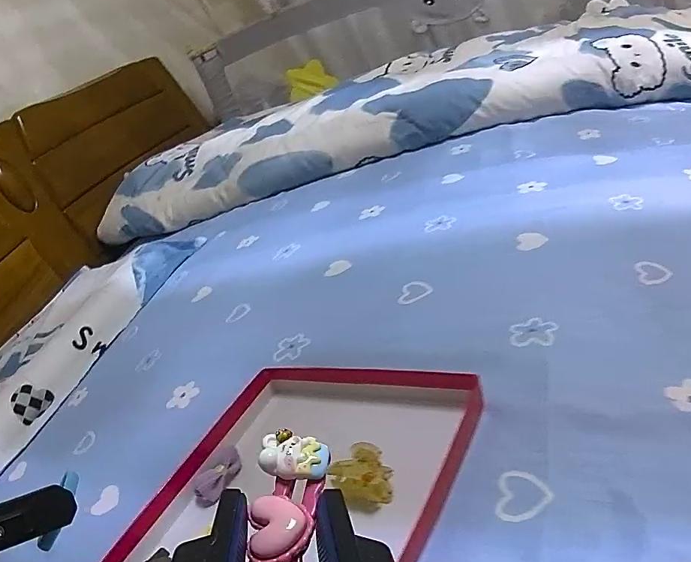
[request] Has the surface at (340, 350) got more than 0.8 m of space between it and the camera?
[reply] No
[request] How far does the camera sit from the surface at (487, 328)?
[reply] Looks like 0.387 m.
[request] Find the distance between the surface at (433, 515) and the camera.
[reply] It's roughly 0.241 m from the lens.
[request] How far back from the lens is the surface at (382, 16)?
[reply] 1.390 m.
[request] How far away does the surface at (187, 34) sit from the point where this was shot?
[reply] The depth is 1.882 m.
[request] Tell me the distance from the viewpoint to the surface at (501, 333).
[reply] It's roughly 0.374 m from the lens.
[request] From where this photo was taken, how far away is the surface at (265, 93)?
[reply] The depth is 1.683 m.
